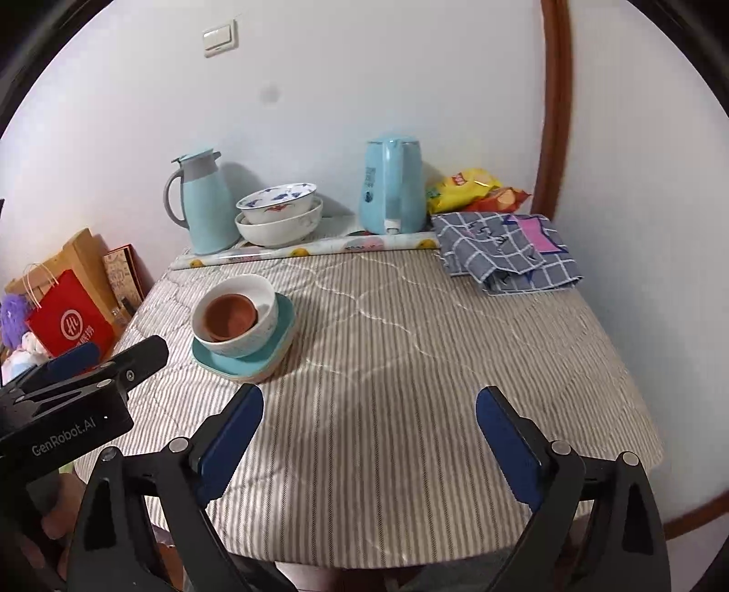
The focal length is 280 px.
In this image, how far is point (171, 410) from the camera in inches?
11.43

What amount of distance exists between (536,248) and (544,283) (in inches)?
2.76

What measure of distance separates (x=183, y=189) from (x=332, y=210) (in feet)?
1.22

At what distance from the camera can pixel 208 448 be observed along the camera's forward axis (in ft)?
0.23

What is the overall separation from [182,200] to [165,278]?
0.603 ft

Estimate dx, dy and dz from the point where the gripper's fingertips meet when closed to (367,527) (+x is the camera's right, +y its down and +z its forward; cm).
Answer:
(-0.4, 16.6, 7.6)

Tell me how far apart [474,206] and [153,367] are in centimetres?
61.6

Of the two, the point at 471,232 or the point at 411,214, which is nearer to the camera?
the point at 471,232

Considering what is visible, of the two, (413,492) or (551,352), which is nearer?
(413,492)

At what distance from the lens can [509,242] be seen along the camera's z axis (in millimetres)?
474

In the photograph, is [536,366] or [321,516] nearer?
[321,516]

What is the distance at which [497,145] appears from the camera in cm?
56.8

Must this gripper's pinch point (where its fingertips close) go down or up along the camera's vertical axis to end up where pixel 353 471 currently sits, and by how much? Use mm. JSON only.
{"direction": "down", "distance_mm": 124}

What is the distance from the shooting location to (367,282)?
472 millimetres

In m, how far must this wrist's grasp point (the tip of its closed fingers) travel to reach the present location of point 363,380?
0.21

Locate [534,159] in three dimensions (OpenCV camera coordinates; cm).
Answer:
(44.4, -41.0, 58.4)

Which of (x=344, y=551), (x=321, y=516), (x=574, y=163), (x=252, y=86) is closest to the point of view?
(x=344, y=551)

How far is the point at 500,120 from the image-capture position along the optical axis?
1.716ft

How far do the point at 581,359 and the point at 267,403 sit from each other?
0.44 metres

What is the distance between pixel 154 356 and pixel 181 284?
48.9 cm

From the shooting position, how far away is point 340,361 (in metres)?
0.35

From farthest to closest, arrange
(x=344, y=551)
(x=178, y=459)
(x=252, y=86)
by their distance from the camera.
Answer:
(x=252, y=86), (x=344, y=551), (x=178, y=459)

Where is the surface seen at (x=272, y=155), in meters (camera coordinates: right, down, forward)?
(-0.235, -0.373, 0.568)

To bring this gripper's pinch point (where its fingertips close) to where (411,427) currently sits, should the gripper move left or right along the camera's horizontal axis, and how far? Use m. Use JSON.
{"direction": "right", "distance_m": 0.043}

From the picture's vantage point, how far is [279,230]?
499mm

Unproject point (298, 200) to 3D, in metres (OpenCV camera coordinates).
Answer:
(-0.140, -0.214, 0.502)

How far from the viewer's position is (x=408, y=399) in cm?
30.9
